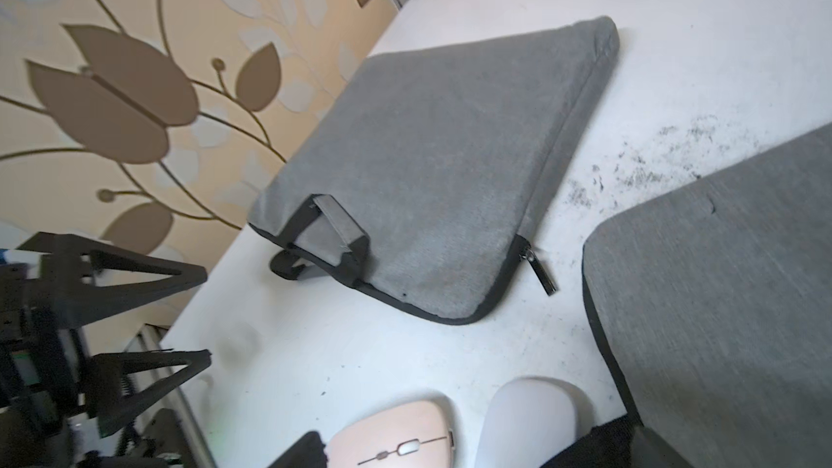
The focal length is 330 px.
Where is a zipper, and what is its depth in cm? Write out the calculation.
Position in the image: (530, 257)
Edge pixels: (524, 248), (552, 294)
Size in the image = √((552 - 524)² + (294 - 248)²) = 54 px
True size ≈ 3.9 cm
Distance from the camera = focal length · true size / size in the image = 330 · 3.9 / 54 = 23.8 cm
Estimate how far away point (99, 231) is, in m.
0.44
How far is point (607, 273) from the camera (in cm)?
20.2
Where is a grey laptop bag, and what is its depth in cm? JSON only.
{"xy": [407, 200], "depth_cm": 31.1}
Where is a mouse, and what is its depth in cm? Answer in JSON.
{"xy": [391, 454], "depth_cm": 22.3}
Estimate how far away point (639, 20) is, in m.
0.34
